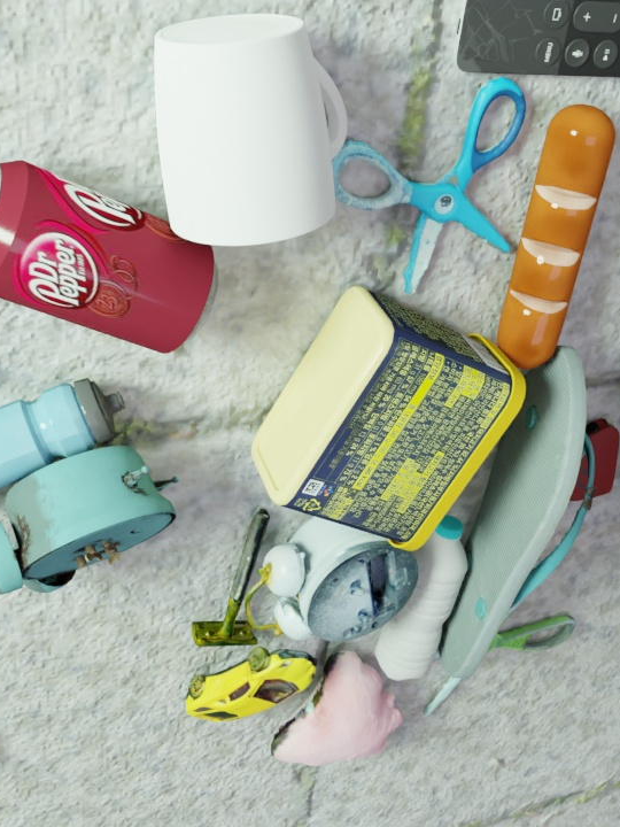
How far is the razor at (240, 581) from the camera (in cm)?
69.6
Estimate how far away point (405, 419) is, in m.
0.59
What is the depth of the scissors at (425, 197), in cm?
59.2
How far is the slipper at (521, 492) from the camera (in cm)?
71.9
